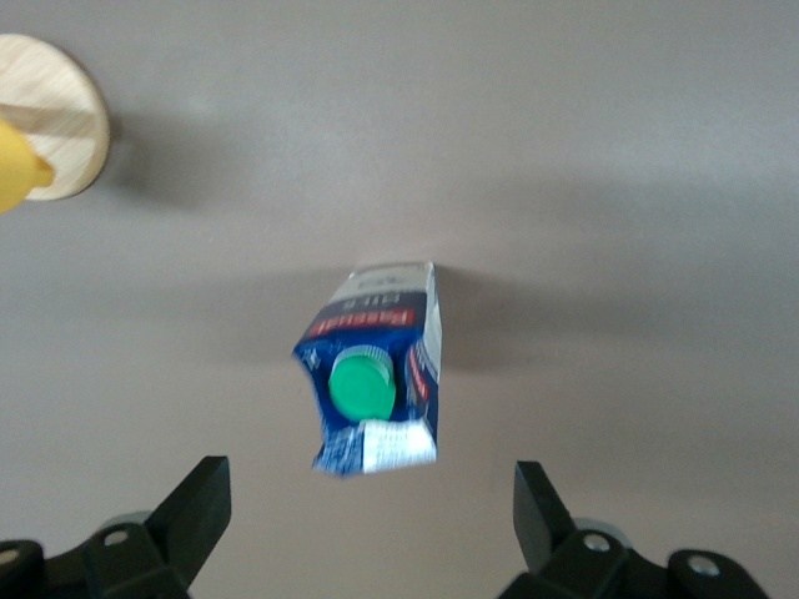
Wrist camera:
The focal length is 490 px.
1. Robot, how far are your fingertips from the green cap? No need to be exact.
3 inches.
